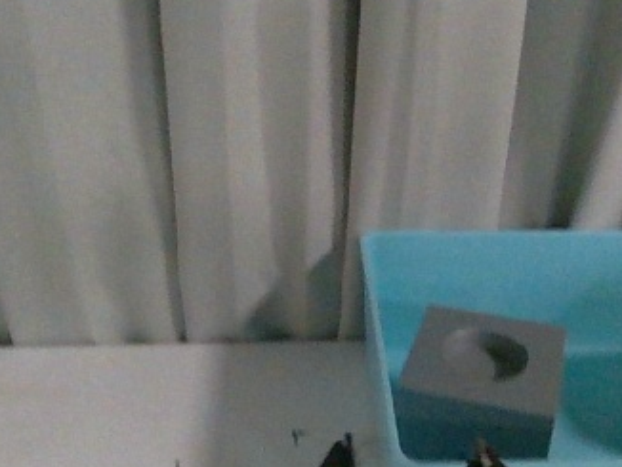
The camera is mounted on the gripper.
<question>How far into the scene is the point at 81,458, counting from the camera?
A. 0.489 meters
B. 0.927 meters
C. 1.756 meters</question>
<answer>A.</answer>
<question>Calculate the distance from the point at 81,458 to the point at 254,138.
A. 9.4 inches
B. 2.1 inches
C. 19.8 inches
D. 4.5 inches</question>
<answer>A.</answer>
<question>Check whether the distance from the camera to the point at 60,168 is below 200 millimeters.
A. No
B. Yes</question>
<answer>A.</answer>
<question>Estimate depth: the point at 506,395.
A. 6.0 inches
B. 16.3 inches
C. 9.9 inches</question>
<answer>B.</answer>
